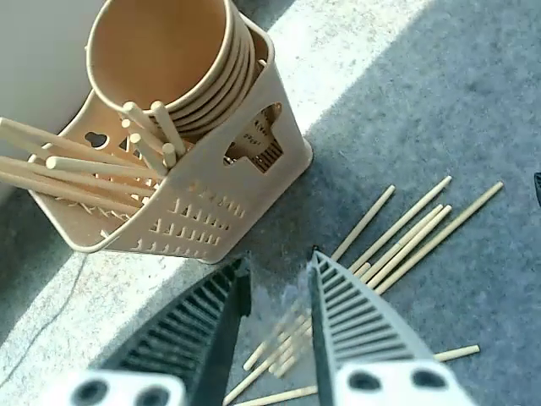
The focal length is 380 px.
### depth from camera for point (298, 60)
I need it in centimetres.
Approximately 36.4 cm.

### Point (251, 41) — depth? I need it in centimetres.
It's about 19.2 cm away.

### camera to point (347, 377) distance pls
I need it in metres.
It's roughly 0.075 m from the lens.

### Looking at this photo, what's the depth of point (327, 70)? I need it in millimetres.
354 mm or so.

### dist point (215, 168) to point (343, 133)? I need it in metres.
0.155 m or so.

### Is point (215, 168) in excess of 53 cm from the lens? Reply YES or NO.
NO

